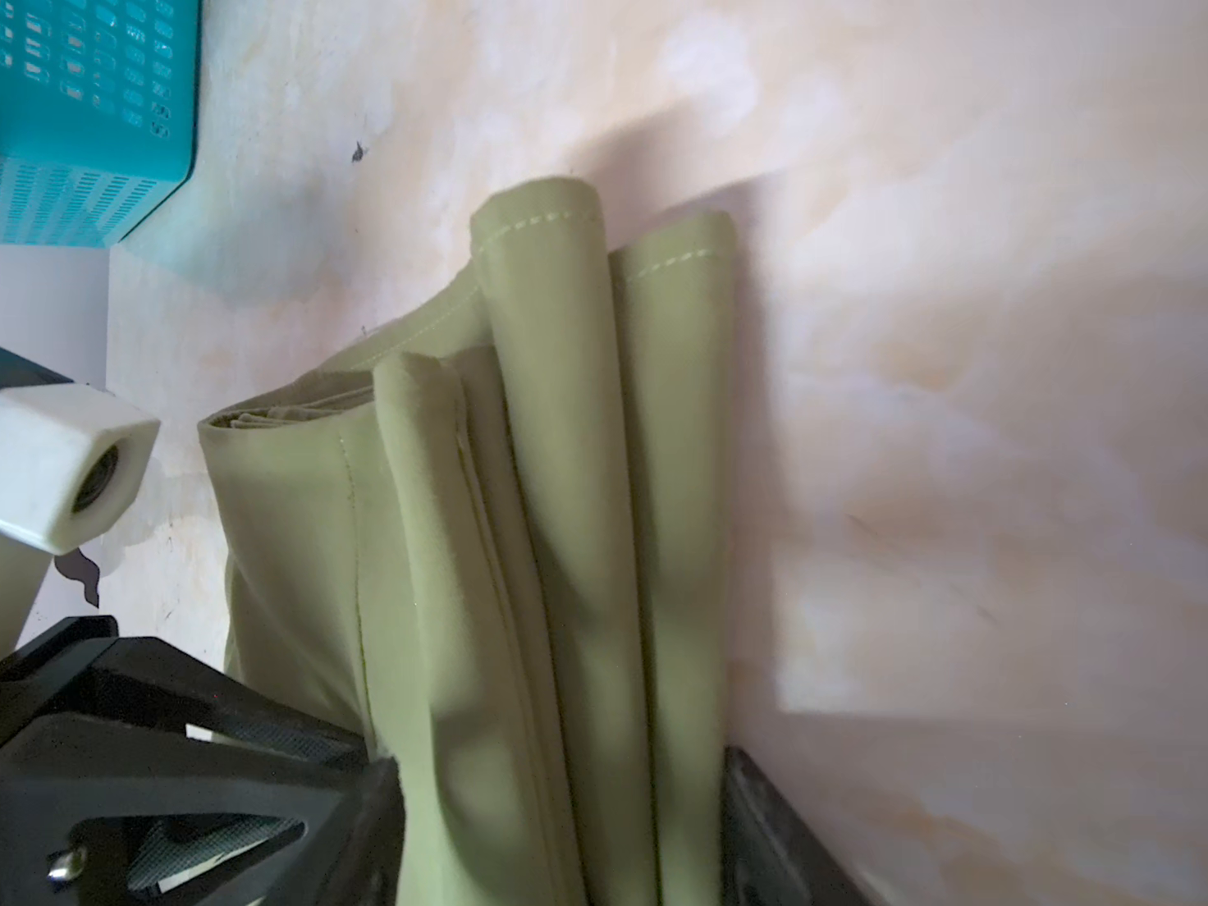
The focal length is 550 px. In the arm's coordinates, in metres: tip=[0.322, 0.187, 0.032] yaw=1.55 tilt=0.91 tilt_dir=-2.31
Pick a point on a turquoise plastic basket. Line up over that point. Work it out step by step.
Turquoise plastic basket: at (66, 80)
Where the gripper would land: (549, 783)
Offset right in the picture ≈ -0.294 m
Offset up in the picture ≈ 0.251 m
Picture right, in the arm's axes = (cos(yaw), sin(yaw)) = (cos(1.55), sin(1.55)) = (0.021, 1.000)
Picture up, in the arm's axes = (-sin(yaw), cos(yaw)) = (-1.000, 0.021)
Move = offset right × picture right + offset up × picture up = -0.294 × (0.021, 1.000) + 0.251 × (-1.000, 0.021) = (-0.257, -0.289) m
Goal = tip + move = (0.322, 0.187) + (-0.257, -0.289) = (0.065, -0.102) m
Distance to move = √((-0.257)² + (-0.289)²) = 0.387 m
Lined up before moving (within 0.02 m)? 0.387 ≥ 0.02, so no
